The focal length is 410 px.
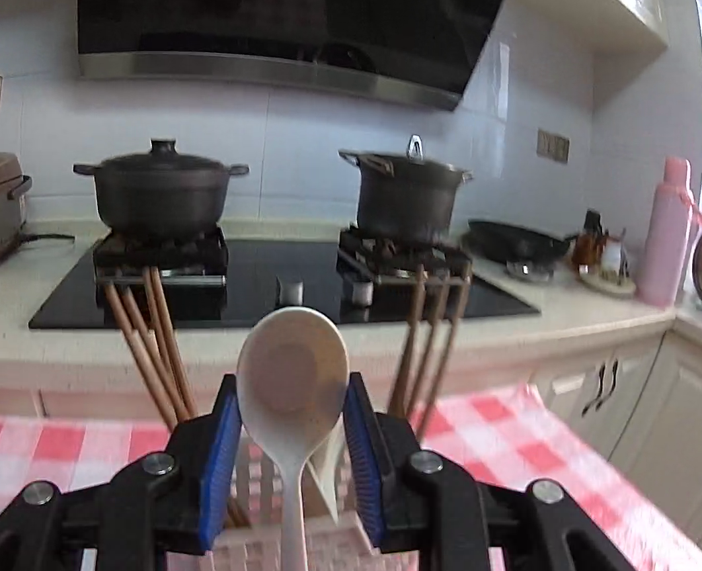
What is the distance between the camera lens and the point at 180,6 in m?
0.60

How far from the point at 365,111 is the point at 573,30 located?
92.9 centimetres

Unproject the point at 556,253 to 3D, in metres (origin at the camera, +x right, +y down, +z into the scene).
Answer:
(0.563, -0.085, 1.013)

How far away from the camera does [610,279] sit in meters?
0.92

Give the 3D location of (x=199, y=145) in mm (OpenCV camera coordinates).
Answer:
(-343, -327, 863)

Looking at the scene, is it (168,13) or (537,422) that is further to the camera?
(168,13)

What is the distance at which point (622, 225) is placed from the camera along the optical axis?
1228 mm

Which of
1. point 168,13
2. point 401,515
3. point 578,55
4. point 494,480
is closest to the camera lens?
point 401,515

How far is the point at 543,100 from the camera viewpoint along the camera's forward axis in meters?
1.18

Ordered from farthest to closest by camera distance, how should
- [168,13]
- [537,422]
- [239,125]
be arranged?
[239,125], [168,13], [537,422]

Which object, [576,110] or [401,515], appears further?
[576,110]

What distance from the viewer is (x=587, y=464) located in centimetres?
43.5

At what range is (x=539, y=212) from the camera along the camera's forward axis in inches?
51.78

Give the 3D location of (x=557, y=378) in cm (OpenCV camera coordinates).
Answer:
(40.4, 17.6, 70.4)

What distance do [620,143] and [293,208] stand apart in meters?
1.20

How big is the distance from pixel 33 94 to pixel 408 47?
2.884 ft

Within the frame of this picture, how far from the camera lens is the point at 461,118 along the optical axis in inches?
43.00

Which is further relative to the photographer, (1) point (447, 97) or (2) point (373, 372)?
(1) point (447, 97)

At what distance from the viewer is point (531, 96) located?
45.70 inches

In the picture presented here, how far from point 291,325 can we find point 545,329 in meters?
0.60

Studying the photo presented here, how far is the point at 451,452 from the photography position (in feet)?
1.48

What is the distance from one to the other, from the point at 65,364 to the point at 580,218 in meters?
1.64

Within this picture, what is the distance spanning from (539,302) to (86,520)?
32.08 inches
